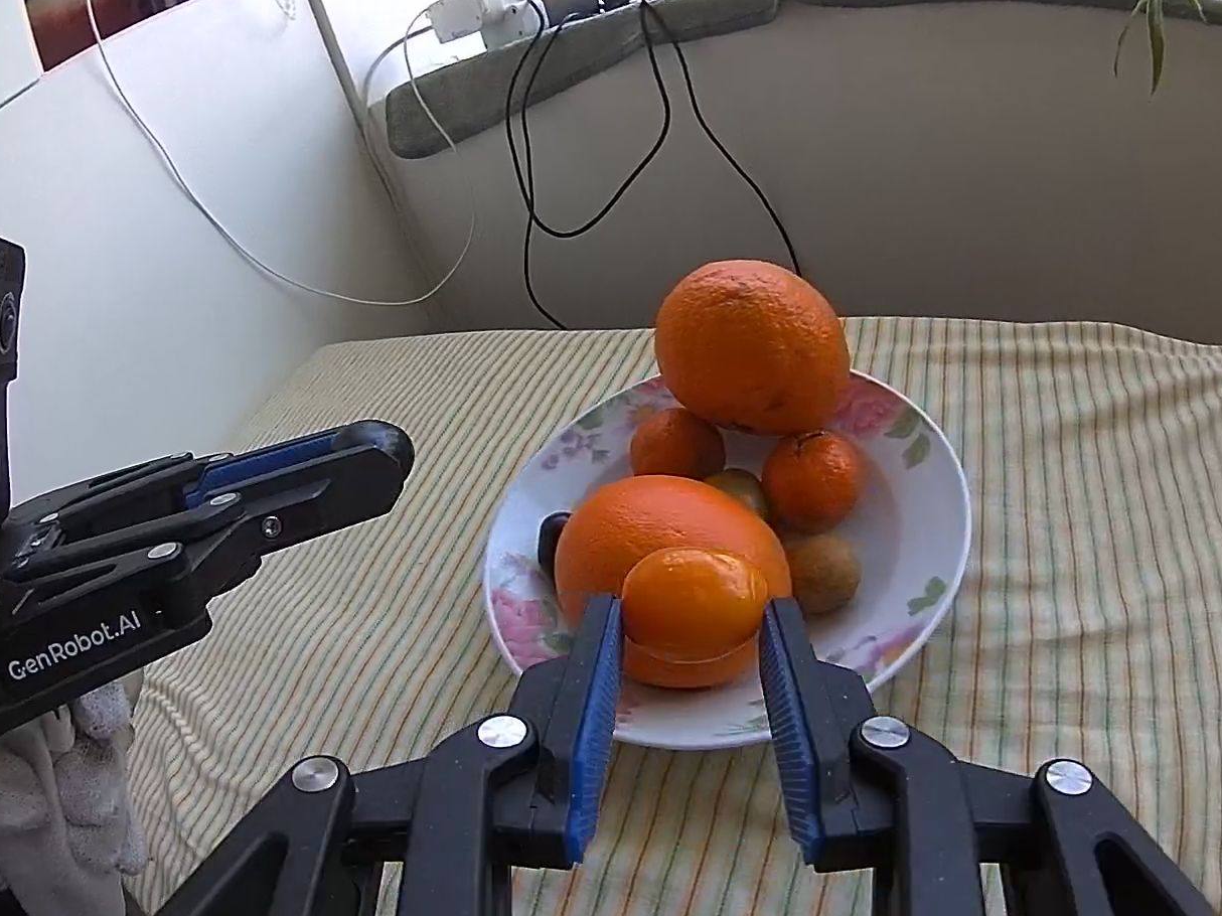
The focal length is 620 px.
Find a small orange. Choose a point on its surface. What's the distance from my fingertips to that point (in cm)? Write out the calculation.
Where the fingertips would meet: at (689, 627), depth ~ 12.9 cm
Small orange: at (811, 478), depth ~ 21.7 cm
Forward = object depth - fingertip depth = 21.7 - 12.9 = 8.8 cm
Right of the fingertips ~ 4.4 cm
Down from the fingertips ~ -2.9 cm
Straight-line distance = sqrt(forward**2 + right**2 + down**2) = sqrt(8.8**2 + 4.4**2 + (-2.9)**2) = 10.3 cm
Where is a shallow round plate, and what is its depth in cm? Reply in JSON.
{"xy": [907, 527], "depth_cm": 20.5}
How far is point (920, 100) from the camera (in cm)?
38.1
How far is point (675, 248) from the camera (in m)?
0.54
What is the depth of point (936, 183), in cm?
42.5
